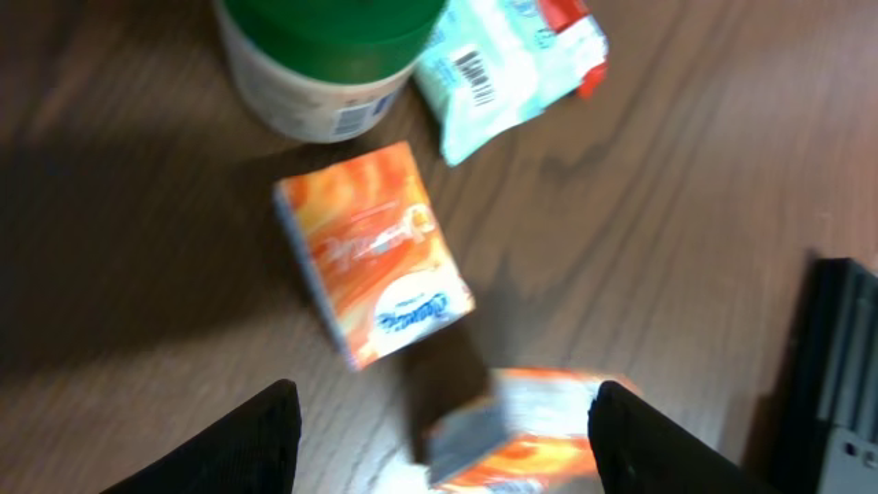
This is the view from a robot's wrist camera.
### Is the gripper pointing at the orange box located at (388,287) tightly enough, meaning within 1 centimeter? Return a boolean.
False

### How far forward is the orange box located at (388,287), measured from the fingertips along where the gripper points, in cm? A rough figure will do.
Around 7 centimeters

